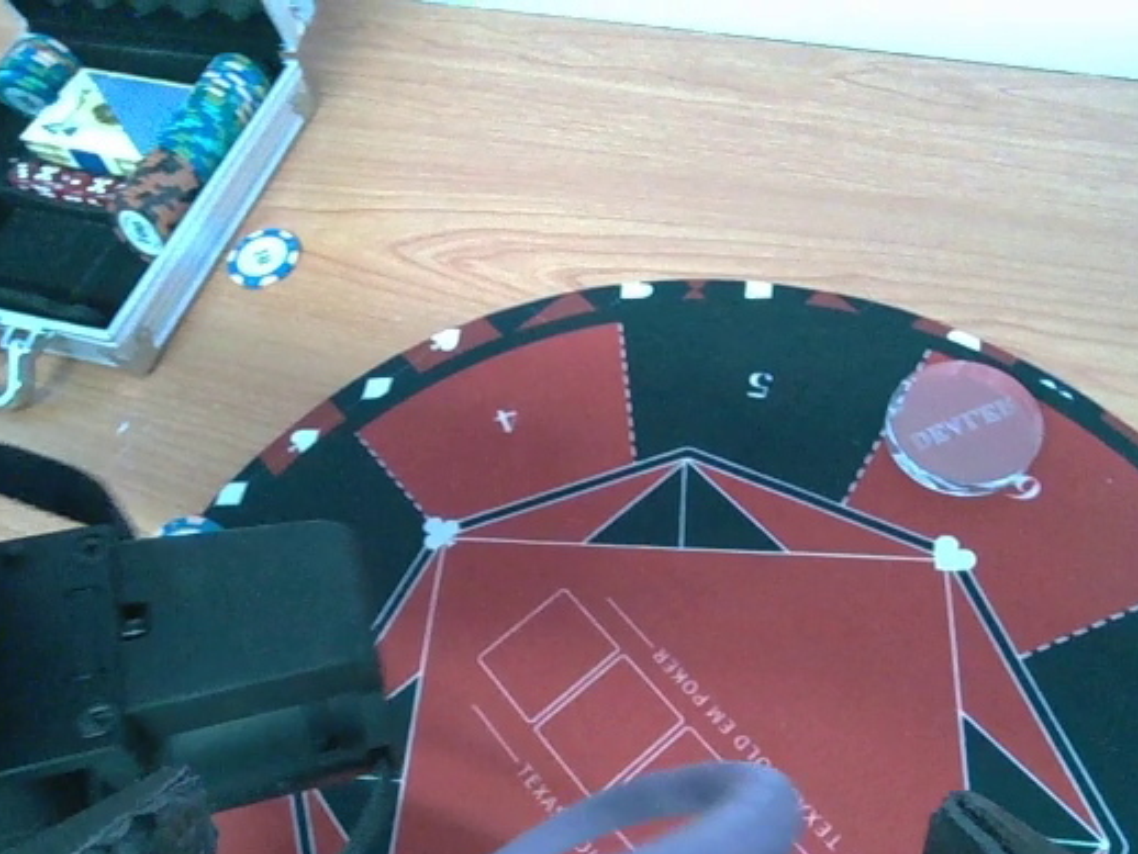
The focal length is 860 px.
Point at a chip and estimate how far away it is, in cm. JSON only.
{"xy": [266, 253], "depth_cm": 46.6}
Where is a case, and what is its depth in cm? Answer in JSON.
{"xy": [75, 275], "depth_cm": 47.0}
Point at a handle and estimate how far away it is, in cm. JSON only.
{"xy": [23, 345], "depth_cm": 42.8}
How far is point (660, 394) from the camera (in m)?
0.389
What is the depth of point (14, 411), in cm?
44.4
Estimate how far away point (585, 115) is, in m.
0.482
